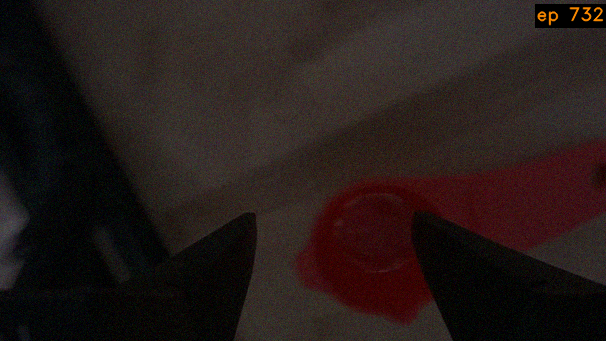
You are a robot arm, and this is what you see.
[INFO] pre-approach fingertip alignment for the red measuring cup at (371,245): 0.9 in right; 1.2 in down.
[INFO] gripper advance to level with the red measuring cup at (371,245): 1.4 in.
